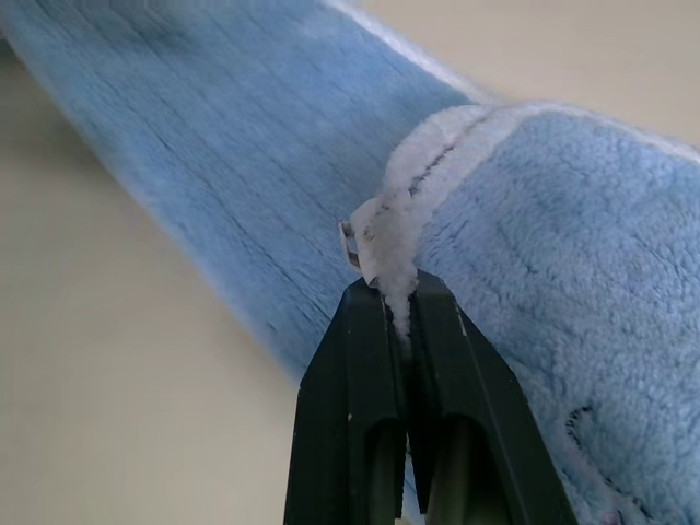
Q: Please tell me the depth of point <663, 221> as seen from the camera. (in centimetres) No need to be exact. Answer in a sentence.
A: From the lens, point <663, 221> is about 10 centimetres away.
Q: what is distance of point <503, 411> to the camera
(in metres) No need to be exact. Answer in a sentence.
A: Measured from the camera, point <503, 411> is 0.06 metres away.
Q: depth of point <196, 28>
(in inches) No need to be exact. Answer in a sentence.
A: The distance between the lens and point <196, 28> is 6 inches.
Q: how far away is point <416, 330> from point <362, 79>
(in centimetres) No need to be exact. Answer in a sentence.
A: Measured point to point, point <362, 79> and point <416, 330> are 11 centimetres apart.
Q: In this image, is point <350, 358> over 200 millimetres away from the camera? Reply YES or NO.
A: NO
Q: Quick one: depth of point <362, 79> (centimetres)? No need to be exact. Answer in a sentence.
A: The depth of point <362, 79> is 15 centimetres.
